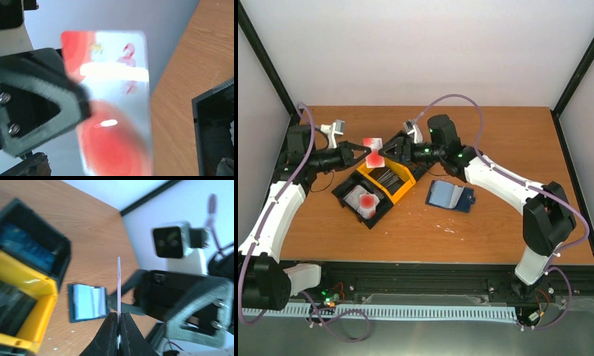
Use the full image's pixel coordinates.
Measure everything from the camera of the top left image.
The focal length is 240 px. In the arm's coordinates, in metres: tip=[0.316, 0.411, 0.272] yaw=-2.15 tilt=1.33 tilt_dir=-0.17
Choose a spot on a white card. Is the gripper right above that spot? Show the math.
White card: pixel (117, 122)
Going straight down, the gripper lands at: (136, 164)
Offset right in the picture ≈ 0.000 m
Offset up in the picture ≈ 0.017 m
Picture right, in the arm's axes = (cos(yaw), sin(yaw)) = (cos(-2.15), sin(-2.15)) = (-0.547, -0.837)
Picture up, in the arm's axes = (-sin(yaw), cos(yaw)) = (0.837, -0.547)
Move = offset right * picture right + offset up * picture up = 0.000 * (-0.547, -0.837) + 0.017 * (0.837, -0.547) = (0.014, -0.009) m
Target = tip + move = (0.316, 0.411) + (0.014, -0.009) = (0.330, 0.402) m
Length of the move = sqrt(0.014^2 + (-0.009)^2) = 0.017 m
Lined up (within 0.02 m)? 0.017 < 0.02, so yes
